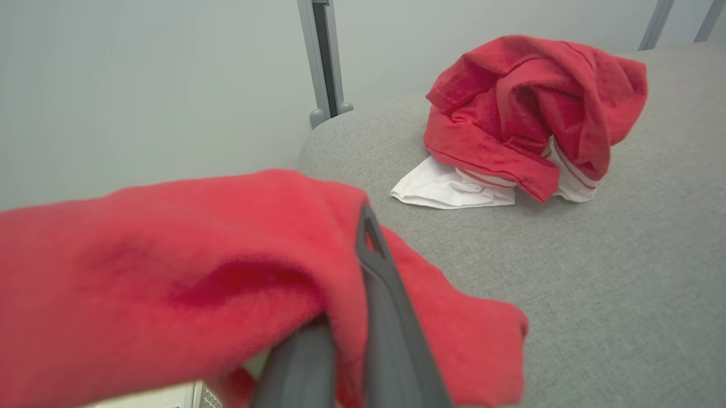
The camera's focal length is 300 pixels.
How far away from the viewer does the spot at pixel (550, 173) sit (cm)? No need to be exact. 24
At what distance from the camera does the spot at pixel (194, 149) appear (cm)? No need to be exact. 72
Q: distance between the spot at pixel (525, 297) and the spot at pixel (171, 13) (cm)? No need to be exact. 74
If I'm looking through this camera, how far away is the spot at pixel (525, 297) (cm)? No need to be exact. 21
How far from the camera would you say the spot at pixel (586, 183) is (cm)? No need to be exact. 24
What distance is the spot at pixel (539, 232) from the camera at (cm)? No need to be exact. 24
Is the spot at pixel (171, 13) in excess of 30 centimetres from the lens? Yep
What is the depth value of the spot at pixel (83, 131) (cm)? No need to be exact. 61
